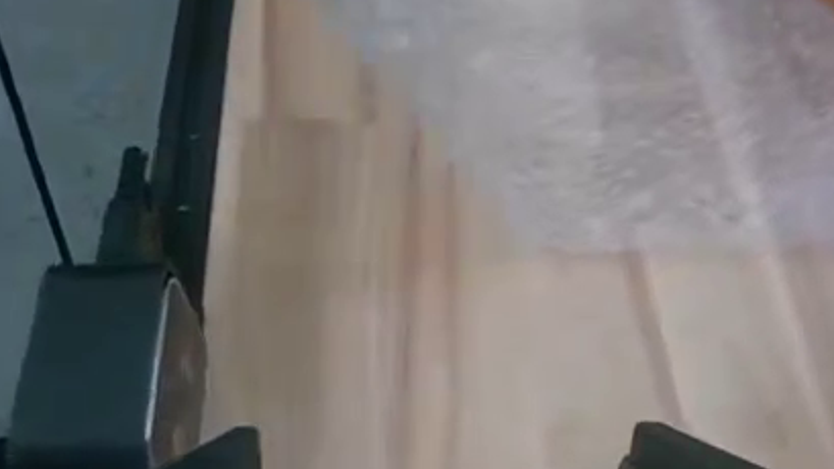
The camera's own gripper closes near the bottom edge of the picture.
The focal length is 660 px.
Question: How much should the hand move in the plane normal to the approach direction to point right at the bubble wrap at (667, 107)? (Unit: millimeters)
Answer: right 102, then up 49

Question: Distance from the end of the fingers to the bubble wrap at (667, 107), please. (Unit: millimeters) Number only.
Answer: 207

